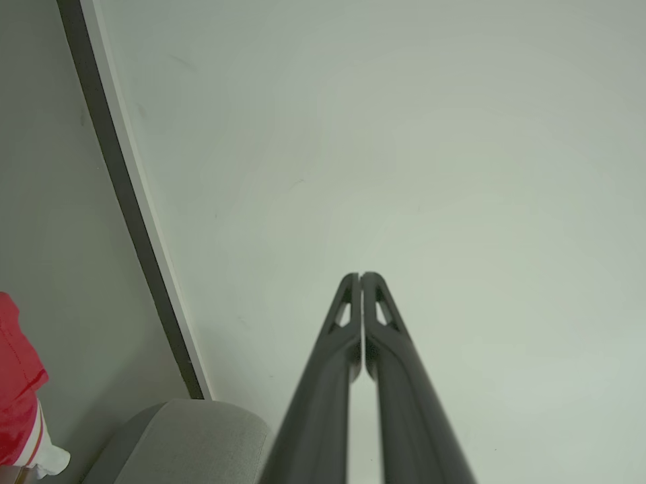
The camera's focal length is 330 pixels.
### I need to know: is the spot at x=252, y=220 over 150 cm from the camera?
No.

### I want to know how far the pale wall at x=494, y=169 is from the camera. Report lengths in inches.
The pale wall at x=494, y=169 sits about 23.4 in away.

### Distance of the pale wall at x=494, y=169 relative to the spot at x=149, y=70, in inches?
I get 25.2 in.

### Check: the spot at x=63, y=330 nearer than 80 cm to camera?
Yes.

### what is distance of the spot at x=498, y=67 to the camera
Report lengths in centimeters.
52.3 cm, roughly.

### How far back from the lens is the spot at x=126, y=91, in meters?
It's about 0.617 m away.

